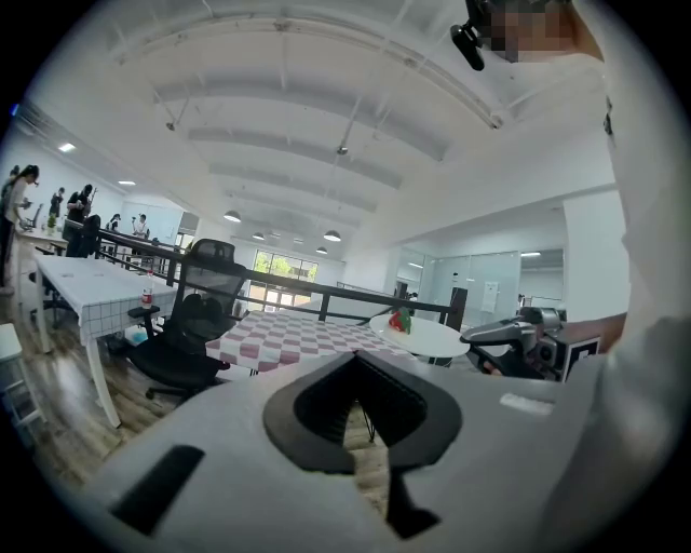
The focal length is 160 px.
### Would you say the surface at column 317, row 125 sits under 1.5 m away from the camera?
Options: No | Yes
No

### Would you say the surface at column 415, row 203 sits under 6 m away from the camera?
Options: Yes | No
Yes

### Would you say the surface at column 287, row 204 sits under 3.3 m away from the camera?
Options: Yes | No
No

